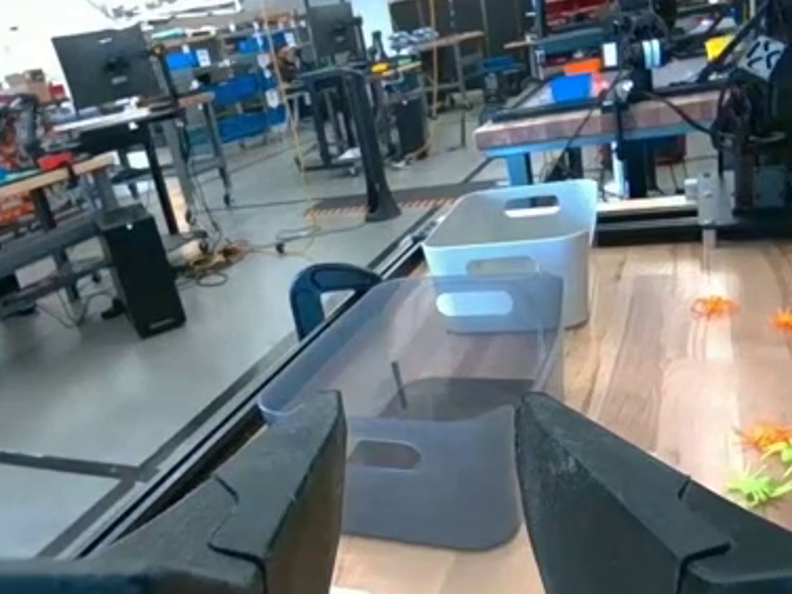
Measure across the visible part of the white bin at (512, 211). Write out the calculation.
Physical span ≈ 14.6 cm
Opposite edges: (426, 240), (588, 253)
Span in pixels = √((588 - 426)² + (253 - 240)²) = 163 px
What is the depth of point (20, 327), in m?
3.921
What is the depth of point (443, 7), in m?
5.090
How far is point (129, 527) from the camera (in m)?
0.401
